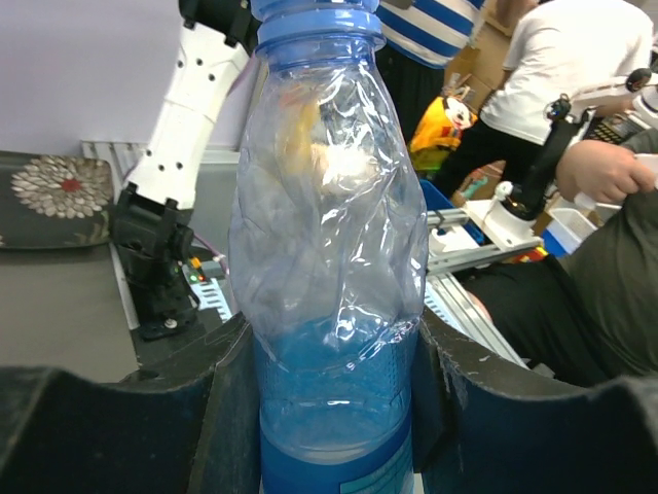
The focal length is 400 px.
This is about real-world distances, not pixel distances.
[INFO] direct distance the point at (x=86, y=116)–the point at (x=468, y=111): 275.5 centimetres.
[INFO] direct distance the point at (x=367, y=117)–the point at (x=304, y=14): 2.6 centimetres.
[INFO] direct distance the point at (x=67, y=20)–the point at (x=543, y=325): 101.9 centimetres.
